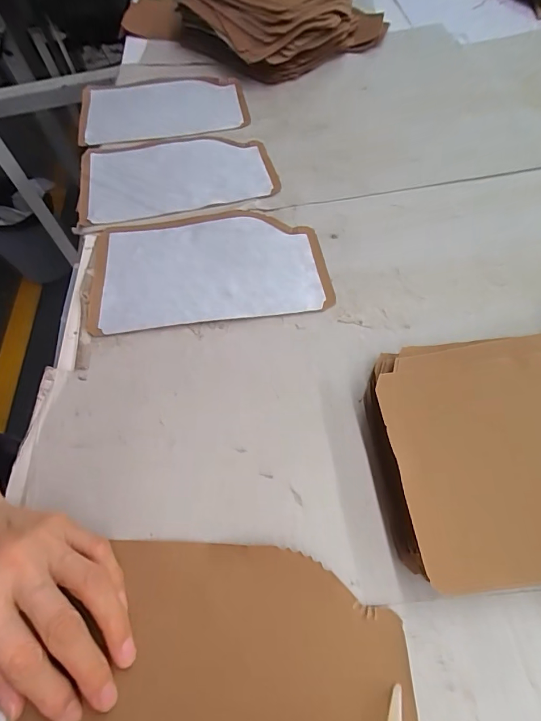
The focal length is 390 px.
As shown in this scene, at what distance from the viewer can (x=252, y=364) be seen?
1.072ft

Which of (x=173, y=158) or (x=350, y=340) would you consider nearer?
(x=350, y=340)

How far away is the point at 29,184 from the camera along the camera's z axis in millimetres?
1060

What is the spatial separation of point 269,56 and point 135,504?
0.587 m

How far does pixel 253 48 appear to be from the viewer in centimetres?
53.6

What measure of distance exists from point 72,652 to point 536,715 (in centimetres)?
24.6

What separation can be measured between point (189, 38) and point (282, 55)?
0.206m

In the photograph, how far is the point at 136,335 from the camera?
0.340 m

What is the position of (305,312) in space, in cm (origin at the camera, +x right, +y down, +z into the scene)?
(3.1, -4.2, 34.6)

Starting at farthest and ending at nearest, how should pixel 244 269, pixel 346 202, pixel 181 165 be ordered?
pixel 181 165 → pixel 346 202 → pixel 244 269

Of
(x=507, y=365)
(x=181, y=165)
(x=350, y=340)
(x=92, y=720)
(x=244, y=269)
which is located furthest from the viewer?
(x=181, y=165)

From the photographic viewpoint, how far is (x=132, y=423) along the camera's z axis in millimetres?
305

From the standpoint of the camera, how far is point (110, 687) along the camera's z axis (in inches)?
8.52

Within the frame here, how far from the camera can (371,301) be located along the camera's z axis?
1.152 ft

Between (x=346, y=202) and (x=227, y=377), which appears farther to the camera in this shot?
(x=346, y=202)

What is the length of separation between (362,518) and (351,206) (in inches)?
12.18

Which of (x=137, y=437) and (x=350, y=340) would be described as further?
(x=350, y=340)

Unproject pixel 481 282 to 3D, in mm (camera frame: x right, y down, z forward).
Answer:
(190, -70, 355)

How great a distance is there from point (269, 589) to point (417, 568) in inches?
3.62

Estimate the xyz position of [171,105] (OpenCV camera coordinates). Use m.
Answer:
(-0.144, -0.371, 0.575)

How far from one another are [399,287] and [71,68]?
111.4 centimetres

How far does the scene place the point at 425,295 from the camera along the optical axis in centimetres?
35.2

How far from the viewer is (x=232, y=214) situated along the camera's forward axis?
41.3 cm
